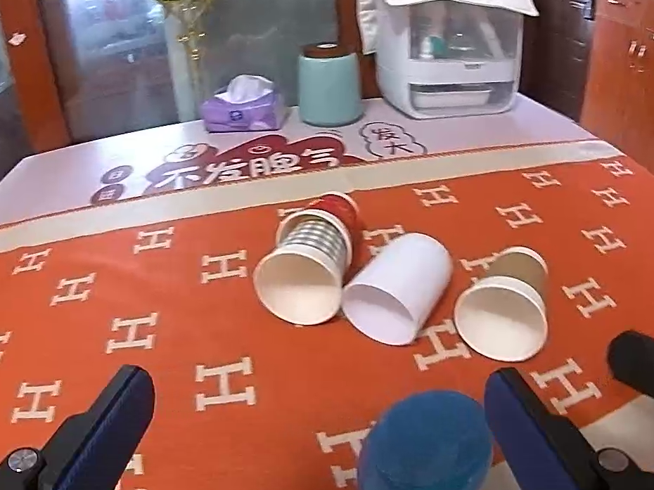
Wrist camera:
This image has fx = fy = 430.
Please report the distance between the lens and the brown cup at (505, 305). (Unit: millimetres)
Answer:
309 mm
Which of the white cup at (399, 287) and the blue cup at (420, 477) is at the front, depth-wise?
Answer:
the blue cup
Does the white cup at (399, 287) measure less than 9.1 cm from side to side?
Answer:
yes
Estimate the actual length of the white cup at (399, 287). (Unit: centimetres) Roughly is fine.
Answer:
10 cm
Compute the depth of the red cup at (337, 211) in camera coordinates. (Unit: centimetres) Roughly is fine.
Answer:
40 cm
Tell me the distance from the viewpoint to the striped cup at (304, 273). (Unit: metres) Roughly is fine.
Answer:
0.35 m
